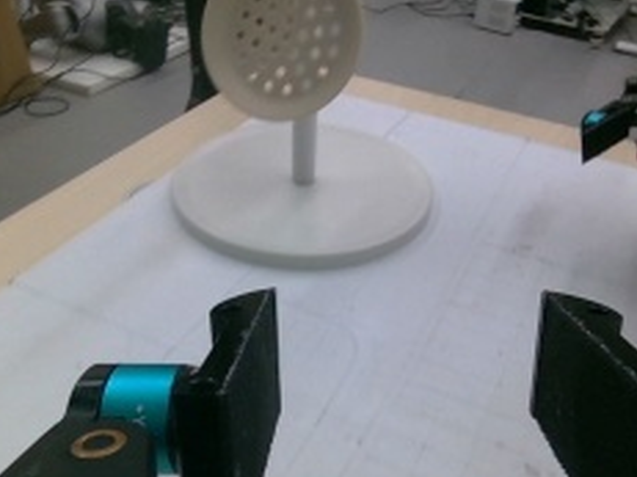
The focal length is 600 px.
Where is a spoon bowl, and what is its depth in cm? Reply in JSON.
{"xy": [293, 42], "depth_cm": 37.3}
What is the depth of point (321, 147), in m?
0.53
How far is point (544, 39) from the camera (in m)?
3.08
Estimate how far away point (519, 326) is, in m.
0.38
